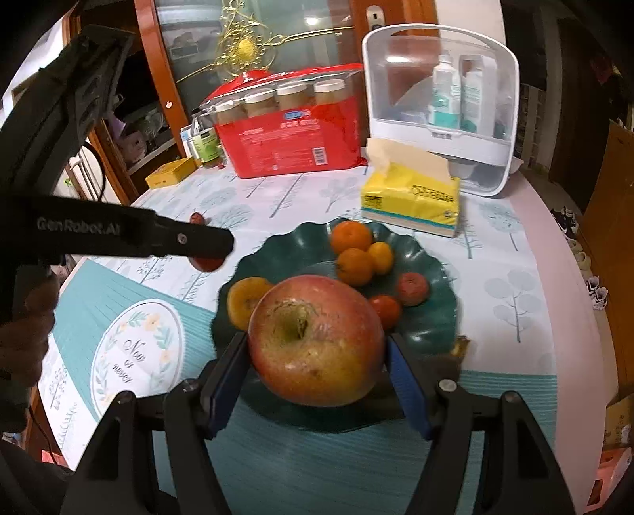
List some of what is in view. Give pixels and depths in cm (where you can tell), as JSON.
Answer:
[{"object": "small red fruit", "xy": [196, 218]}, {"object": "yellow tissue pack", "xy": [412, 198], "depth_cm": 27.9}, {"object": "white-clear storage case", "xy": [440, 107]}, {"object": "small yellow box", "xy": [170, 174], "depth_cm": 60.0}, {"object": "large red-yellow apple", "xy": [315, 340], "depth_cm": 9.0}, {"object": "yellow fruit", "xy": [245, 301], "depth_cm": 21.1}]

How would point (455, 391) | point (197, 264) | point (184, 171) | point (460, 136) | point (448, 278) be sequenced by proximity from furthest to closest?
1. point (184, 171)
2. point (460, 136)
3. point (448, 278)
4. point (197, 264)
5. point (455, 391)

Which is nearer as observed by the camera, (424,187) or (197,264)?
(197,264)

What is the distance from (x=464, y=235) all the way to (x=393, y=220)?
0.339 feet

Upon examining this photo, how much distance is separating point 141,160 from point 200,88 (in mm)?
1002

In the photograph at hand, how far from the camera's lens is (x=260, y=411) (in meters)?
0.164

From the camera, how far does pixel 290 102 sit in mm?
359

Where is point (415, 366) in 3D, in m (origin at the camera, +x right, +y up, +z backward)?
(0.037, -0.035, -0.081)

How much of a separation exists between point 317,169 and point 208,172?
0.365 meters

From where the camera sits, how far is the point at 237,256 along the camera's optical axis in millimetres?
332

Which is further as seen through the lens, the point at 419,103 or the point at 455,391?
the point at 419,103

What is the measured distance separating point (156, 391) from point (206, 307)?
0.126 m

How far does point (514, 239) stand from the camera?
0.875 ft

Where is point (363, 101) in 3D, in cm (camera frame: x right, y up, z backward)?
(9.1, 34.0, -38.7)

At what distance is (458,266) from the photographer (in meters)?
0.256

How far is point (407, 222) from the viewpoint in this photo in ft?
1.002

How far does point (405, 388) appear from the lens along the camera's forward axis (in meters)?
0.080

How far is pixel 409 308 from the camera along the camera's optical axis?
0.735ft
